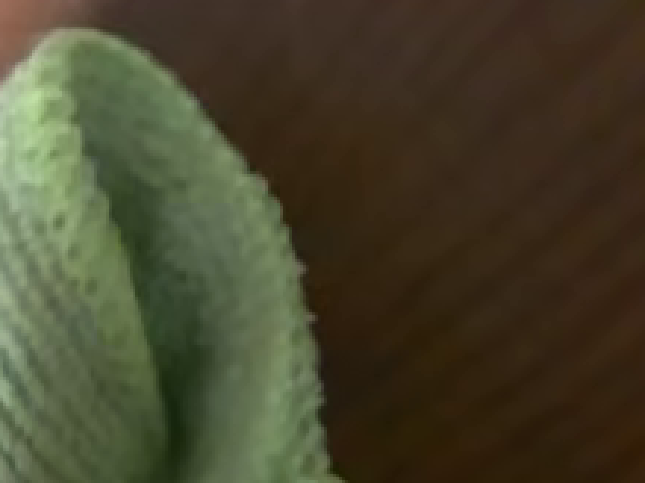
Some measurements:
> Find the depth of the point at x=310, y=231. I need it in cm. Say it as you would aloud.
Nine centimetres.
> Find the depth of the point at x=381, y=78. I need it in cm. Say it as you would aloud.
Nine centimetres.
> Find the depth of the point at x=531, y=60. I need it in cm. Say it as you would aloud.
Nine centimetres.
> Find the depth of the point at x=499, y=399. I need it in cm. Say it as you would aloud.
Nine centimetres.
